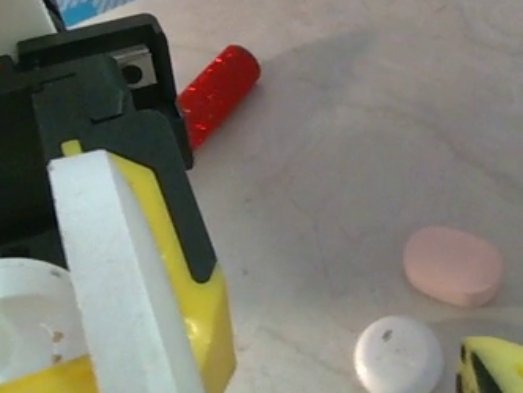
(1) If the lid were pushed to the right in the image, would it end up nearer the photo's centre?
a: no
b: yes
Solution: b: yes
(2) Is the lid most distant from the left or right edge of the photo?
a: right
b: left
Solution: a: right
